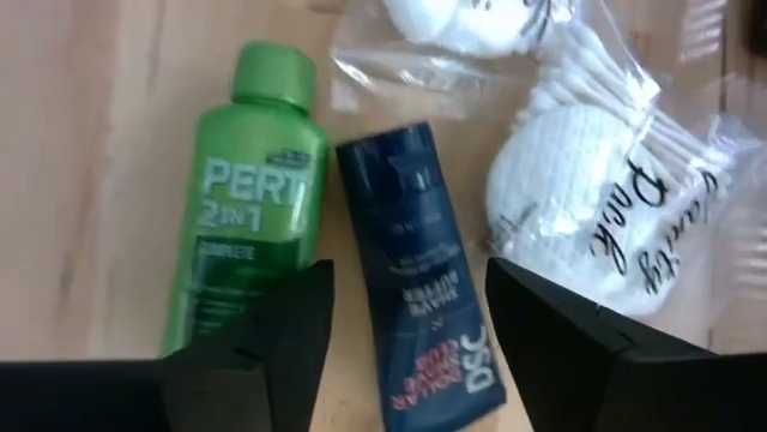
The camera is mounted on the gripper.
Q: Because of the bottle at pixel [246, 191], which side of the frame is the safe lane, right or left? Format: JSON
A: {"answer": "right"}
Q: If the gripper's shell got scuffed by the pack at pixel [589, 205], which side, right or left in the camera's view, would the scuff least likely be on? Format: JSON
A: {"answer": "left"}
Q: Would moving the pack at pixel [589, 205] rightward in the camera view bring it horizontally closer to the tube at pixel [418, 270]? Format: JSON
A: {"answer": "no"}
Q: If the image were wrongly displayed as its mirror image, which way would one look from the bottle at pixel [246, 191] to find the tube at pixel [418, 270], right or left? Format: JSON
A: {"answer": "left"}
